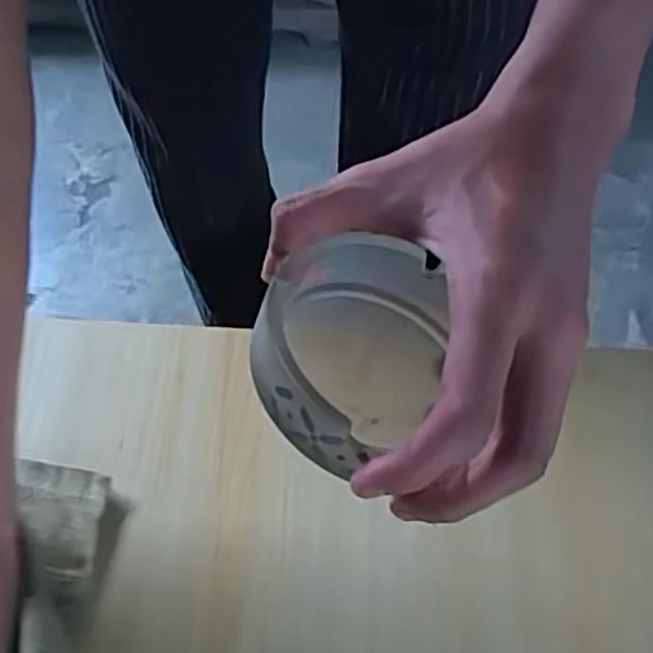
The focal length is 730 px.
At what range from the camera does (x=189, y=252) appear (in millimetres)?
649

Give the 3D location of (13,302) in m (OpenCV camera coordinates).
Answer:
(-0.171, -0.012, 0.379)

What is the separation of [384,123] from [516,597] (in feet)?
1.114

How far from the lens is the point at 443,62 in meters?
0.523

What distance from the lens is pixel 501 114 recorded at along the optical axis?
0.943 ft

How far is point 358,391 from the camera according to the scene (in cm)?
28.6

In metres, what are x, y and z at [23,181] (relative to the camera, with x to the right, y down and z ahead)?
(-0.156, -0.072, 0.363)

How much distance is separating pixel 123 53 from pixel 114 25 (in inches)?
0.74

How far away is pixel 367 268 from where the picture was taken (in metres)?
0.310

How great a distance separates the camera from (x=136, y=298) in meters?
1.252

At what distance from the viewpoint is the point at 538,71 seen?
29.0cm

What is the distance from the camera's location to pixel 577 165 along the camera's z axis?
0.949 feet

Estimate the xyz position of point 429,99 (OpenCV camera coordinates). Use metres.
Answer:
(0.065, -0.154, 0.540)

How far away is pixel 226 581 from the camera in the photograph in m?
0.408
